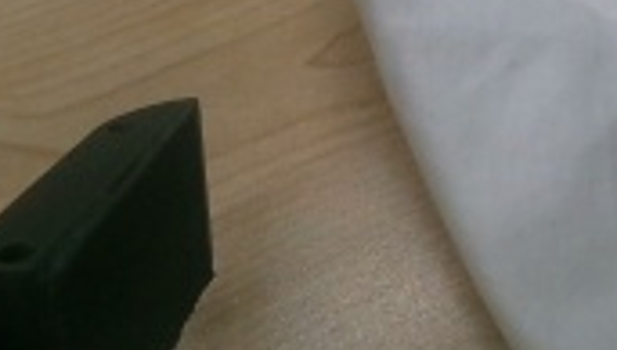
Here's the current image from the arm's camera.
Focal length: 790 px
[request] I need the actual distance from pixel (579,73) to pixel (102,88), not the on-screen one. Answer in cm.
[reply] 7.7 cm
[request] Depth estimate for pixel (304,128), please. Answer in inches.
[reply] 5.0 in
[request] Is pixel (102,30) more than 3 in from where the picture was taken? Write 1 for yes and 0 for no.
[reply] 1
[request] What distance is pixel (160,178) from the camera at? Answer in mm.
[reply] 86 mm
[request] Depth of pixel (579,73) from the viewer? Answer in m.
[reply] 0.120 m
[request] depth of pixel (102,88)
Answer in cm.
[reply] 13.2 cm
